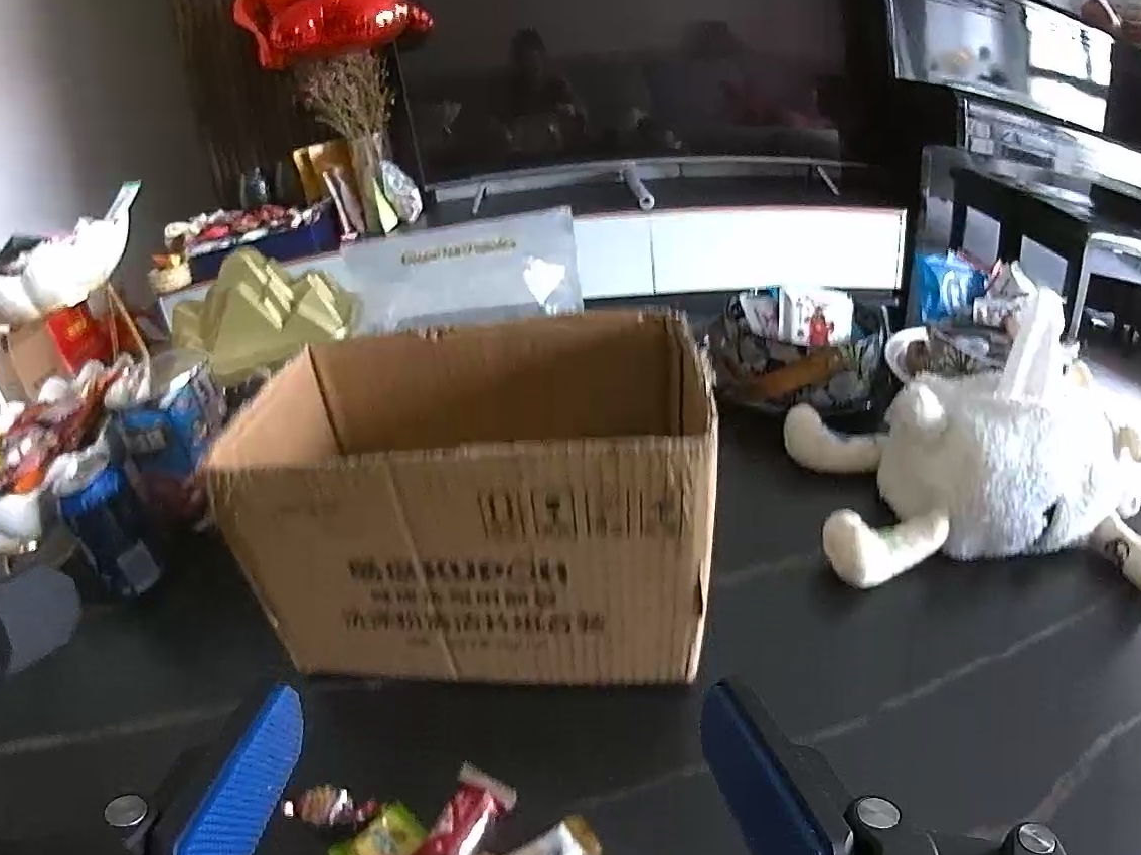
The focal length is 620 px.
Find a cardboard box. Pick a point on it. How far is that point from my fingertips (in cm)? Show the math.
Where the fingertips would meet: pixel (507, 682), depth ≈ 12.9 cm
Cardboard box: pixel (494, 502), depth ≈ 25.2 cm
Forward = object depth − fingertip depth = 25.2 − 12.9 = 12.3 cm
Right of the fingertips ≈ -0.4 cm
Down from the fingertips ≈ -4.0 cm
Distance = √(forward² + right² + down²) = √(12.3² + (-0.4)² + (-4.0)²) = 12.9 cm
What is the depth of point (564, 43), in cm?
124.5
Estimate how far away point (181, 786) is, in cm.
8.0
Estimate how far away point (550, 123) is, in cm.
139.8
